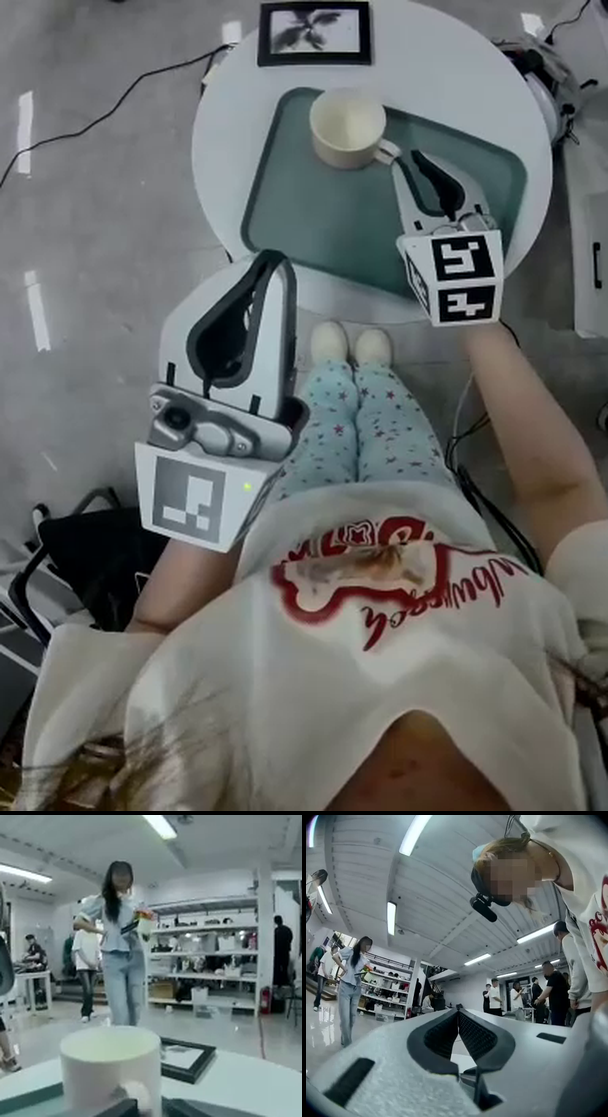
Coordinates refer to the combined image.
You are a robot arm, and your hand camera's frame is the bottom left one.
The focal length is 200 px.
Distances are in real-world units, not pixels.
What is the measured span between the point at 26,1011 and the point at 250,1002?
13.587ft

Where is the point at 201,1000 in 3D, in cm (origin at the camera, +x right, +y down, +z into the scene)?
(85.2, 56.5, 332.1)

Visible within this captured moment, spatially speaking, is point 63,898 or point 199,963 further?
point 63,898

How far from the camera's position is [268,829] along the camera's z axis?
8.790 feet

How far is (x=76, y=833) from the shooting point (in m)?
2.86

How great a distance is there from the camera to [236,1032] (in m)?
2.37

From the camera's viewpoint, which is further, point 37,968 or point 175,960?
point 175,960

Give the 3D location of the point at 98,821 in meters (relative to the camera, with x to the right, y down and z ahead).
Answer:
(-0.720, -2.086, 2.641)

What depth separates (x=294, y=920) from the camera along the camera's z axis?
4803 millimetres

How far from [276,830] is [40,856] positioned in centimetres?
386.7

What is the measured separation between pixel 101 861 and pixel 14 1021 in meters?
3.36

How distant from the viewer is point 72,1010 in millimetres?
3704

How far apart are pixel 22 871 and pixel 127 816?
2.02 meters

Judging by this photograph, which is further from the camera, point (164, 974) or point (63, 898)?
point (63, 898)

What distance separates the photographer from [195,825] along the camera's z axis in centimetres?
281.7

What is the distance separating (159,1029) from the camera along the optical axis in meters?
2.55

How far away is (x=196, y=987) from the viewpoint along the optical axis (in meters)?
3.71
